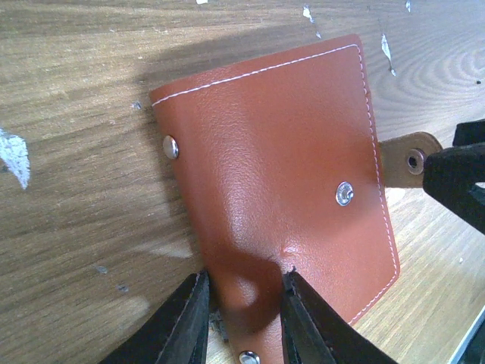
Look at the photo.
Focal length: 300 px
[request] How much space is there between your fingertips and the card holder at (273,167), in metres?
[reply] 0.041 metres
